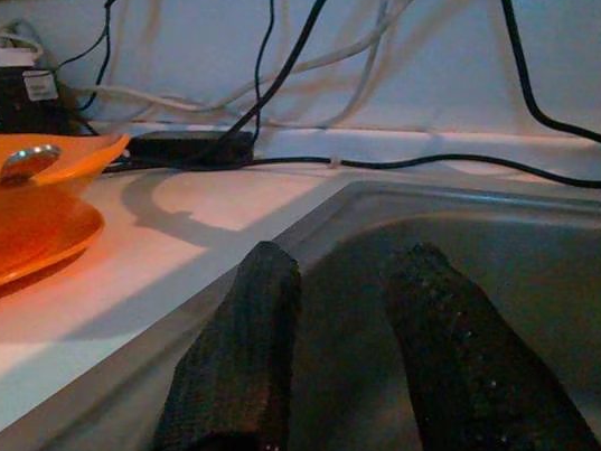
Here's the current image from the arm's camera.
Which is farther out, the point at (364, 138) or the point at (490, 335)?
a: the point at (490, 335) b: the point at (364, 138)
Answer: b: the point at (364, 138)
Which has the larger depth value, the point at (263, 39) or the point at (341, 251)?
a: the point at (341, 251) b: the point at (263, 39)
Answer: b: the point at (263, 39)
When you look at this photo, can you tell me which of the two, the point at (535, 224) or the point at (543, 153), is positioned farther away from the camera that took it?
a: the point at (535, 224) b: the point at (543, 153)
Answer: b: the point at (543, 153)
